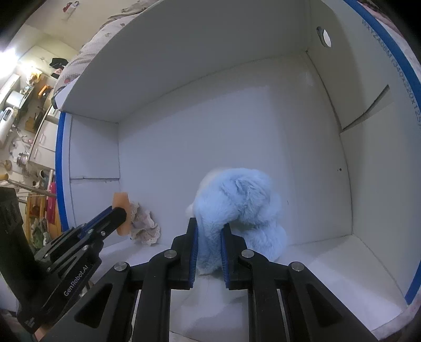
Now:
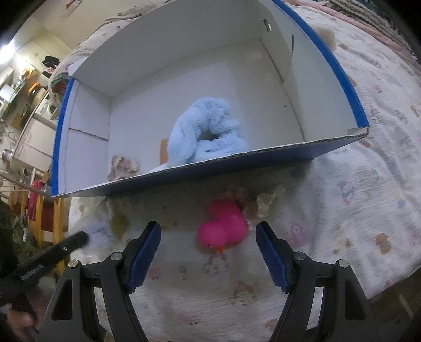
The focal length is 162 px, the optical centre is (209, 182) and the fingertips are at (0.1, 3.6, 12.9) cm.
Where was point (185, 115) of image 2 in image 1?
[210, 205]
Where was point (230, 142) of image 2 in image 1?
[267, 244]
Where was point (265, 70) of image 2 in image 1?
[318, 105]
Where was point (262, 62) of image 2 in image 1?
[315, 92]
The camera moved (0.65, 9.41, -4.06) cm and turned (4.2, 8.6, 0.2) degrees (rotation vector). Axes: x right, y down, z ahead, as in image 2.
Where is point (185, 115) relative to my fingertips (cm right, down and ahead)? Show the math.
In image 1: (210, 205)
Lens distortion: small
With the camera's turn undone = (210, 205) rotated by (-4.2, -8.6, -0.2) degrees = (185, 218)
Shift in y = 218 - 115 = 103 px
Pixels from centre = 218 - 182 = 36 px
Depth = (focal length · move down - pixels from centre · move ahead) / shift = (162 · 9.41 - 36 · (-4.06)) / 103 = (1524.42 - (-146.16)) / 103 = 1670.58 / 103 = 16.2 cm
Right of the camera ≈ -2.5 cm
Down from the camera ≈ -7.1 cm
From the fingertips = (right, down, depth) - fingertips = (-2.5, -7.1, 16.2) - (0.1, 3.6, 12.9) = (-2.6, -10.7, 3.3) cm
Is that point where the fingertips would close? no
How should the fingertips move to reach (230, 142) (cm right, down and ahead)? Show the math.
In image 1: (267, 244)
Lens distortion: large, but it mostly cancels out here
With the camera's turn undone = (267, 244) rotated by (-4.2, -8.6, -0.2) degrees = (242, 255)
Shift in y = 255 - 142 = 113 px
Pixels from centre = 255 - 182 = 73 px
Depth = (focal length · move down - pixels from centre · move ahead) / shift = (162 · 9.41 - 73 · (-4.06)) / 113 = (1524.42 - (-296.38)) / 113 = 1820.8 / 113 = 16.1 cm
Right of the camera ≈ 2.2 cm
Down from the camera ≈ -4.1 cm
From the fingertips = (right, down, depth) - fingertips = (2.2, -4.1, 16.1) - (0.1, 3.6, 12.9) = (2.1, -7.7, 3.2) cm
Is that point where the fingertips would close? no
